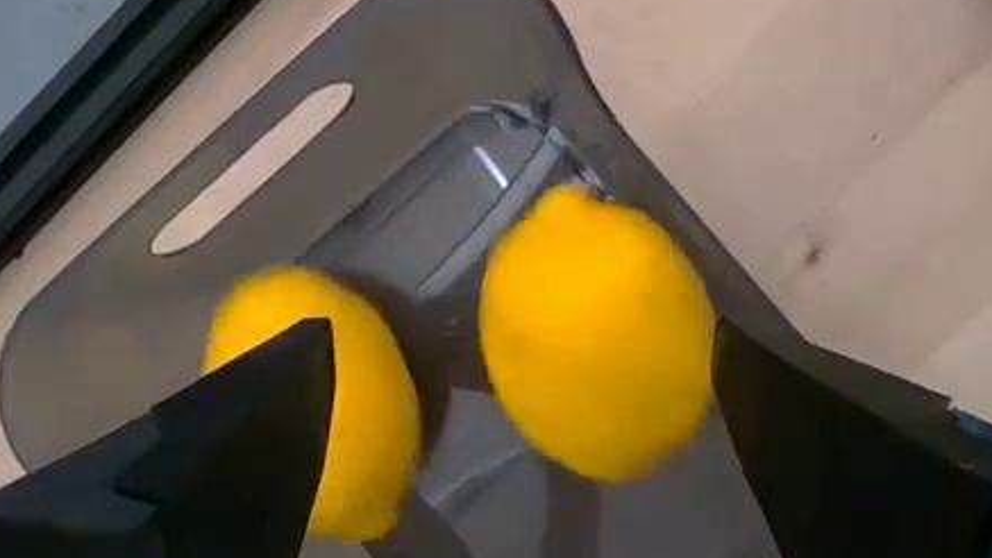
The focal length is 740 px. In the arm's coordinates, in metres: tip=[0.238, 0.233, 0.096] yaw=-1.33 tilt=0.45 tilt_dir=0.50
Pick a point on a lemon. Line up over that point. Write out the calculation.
Lemon: at (595, 311)
Spot straight below the gripper: (534, 347)
Error right in the picture ~ 0.013 m
Error up in the picture ~ 0.008 m
Picture right, in the arm's axes = (cos(yaw), sin(yaw)) = (cos(-1.33), sin(-1.33)) = (0.238, -0.971)
Picture up, in the arm's axes = (-sin(yaw), cos(yaw)) = (0.971, 0.238)
Move = error right * picture right + error up * picture up = 0.013 * (0.238, -0.971) + 0.008 * (0.971, 0.238) = (0.011, -0.011) m
New position = tip + move = (0.238, 0.233) + (0.011, -0.011) = (0.249, 0.222) m
Distance to move = sqrt(0.011**2 + (-0.011)**2) = 0.016 m
Lined up already (within 0.02 m)? 0.016 < 0.02, so yes
